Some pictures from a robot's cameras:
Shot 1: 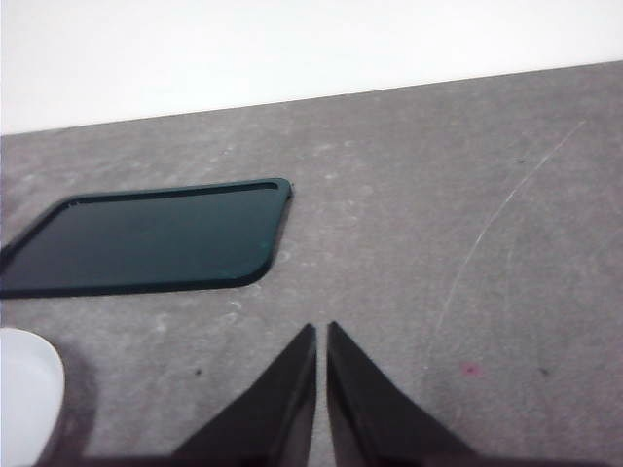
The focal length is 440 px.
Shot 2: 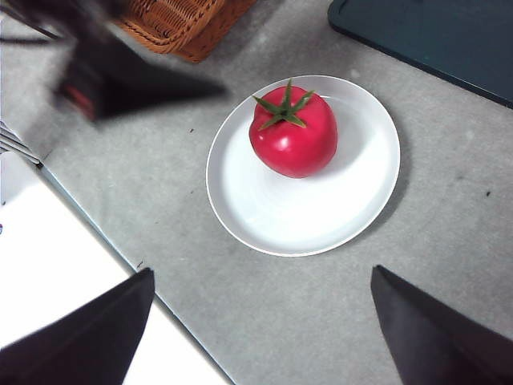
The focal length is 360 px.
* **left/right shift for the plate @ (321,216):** right by 5.3 cm
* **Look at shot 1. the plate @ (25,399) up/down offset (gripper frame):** down by 11.9 cm
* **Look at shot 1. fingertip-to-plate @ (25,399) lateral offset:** left by 17.8 cm
